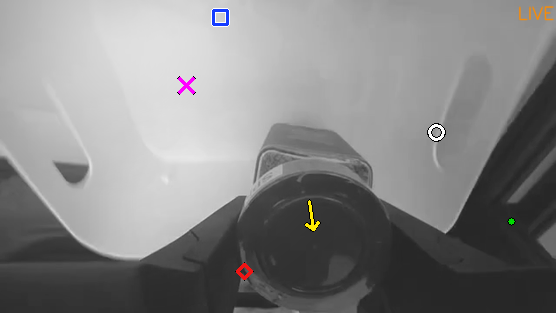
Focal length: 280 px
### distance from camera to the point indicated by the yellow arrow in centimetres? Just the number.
7.4

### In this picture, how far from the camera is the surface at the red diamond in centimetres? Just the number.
7.9

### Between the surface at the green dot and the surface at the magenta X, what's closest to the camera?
surface at the magenta X

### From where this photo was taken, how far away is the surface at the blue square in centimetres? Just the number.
15.5

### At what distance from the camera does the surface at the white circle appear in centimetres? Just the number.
19.6

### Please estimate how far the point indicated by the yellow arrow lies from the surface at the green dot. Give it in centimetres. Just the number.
22.6

